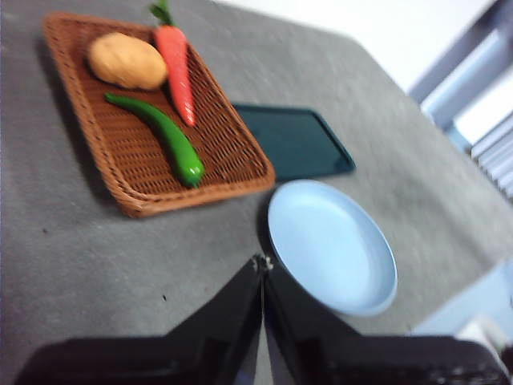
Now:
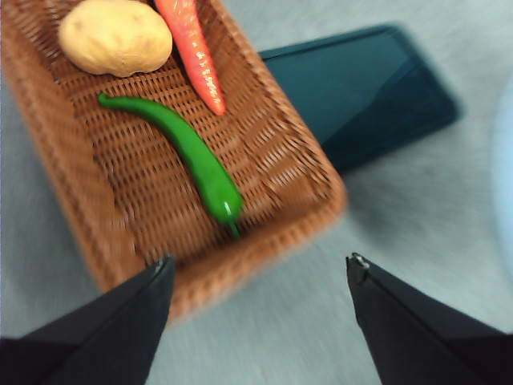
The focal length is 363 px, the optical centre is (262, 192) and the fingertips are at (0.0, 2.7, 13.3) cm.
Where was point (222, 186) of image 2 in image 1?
[191, 158]
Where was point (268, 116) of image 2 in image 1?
[225, 126]
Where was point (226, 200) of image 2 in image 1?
[192, 167]
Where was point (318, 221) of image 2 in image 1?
[256, 184]
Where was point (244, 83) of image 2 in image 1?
[210, 106]
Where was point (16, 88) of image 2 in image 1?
[62, 68]
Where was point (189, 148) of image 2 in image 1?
[170, 134]
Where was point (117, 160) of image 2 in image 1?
[113, 134]
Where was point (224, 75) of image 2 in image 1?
[196, 102]
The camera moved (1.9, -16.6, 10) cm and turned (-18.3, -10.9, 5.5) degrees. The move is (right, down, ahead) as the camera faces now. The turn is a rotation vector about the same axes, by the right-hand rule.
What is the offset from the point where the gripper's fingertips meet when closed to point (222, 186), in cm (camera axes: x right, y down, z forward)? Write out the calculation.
Same point in image 1: (191, 158)
Lens distortion: small
Without the rotation = (191, 158) rotated by (18.3, 10.9, -5.5) degrees = (250, 39)
Parallax in y = 39 - 186 = -147 px
Pixels from centre = 39 - 192 = -153 px
Depth = (focal length · move down - pixels from centre · move ahead) / parallax = (363 · (-16.6) - (-153) · 10) / (-147) = (-6025.8 - (-1530)) / (-147) = -4495.8 / (-147) = 30.6 cm
Right of the camera = (x - centre x) · depth / focal length = (222 - 262) · 30.6 / 363 = -3.4 cm
Down from the camera = (y - centre y) · depth / focal length = (186 - 192) · 30.6 / 363 = -0.5 cm
Offset = (right, down, depth) - fingertips = (-3.4, -0.5, 30.6) - (0.0, 2.7, 13.3) = (-3.4, -3.2, 17.3) cm
Would closing now pinch that exact spot? no
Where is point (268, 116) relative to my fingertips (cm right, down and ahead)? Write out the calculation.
Same point in image 1: (225, 126)
Lens distortion: small
Without the rotation = (225, 126) rotated by (18.3, 10.9, -5.5) degrees = (282, -5)
Parallax in y = -5 - 116 = -121 px
Pixels from centre = -5 - 192 = -197 px
Depth = (focal length · move down - pixels from centre · move ahead) / parallax = (363 · (-16.6) - (-197) · 10) / (-121) = (-6025.8 - (-1970)) / (-121) = -4055.8 / (-121) = 33.5 cm
Right of the camera = (x - centre x) · depth / focal length = (268 - 262) · 33.5 / 363 = 0.6 cm
Down from the camera = (y - centre y) · depth / focal length = (116 - 192) · 33.5 / 363 = -7.0 cm
Offset = (right, down, depth) - fingertips = (0.6, -7.0, 33.5) - (0.0, 2.7, 13.3) = (0.6, -9.7, 20.2) cm
Would closing now pinch that exact spot? no
